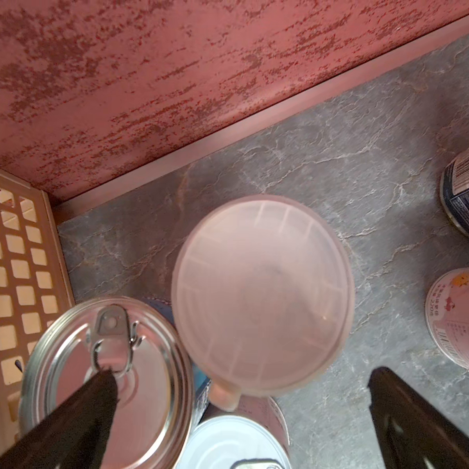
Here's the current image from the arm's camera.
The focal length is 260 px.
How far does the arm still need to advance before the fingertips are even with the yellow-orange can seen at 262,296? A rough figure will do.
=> 10 mm.
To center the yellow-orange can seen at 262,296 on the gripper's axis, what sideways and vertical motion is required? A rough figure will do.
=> 7 mm right, 28 mm up.
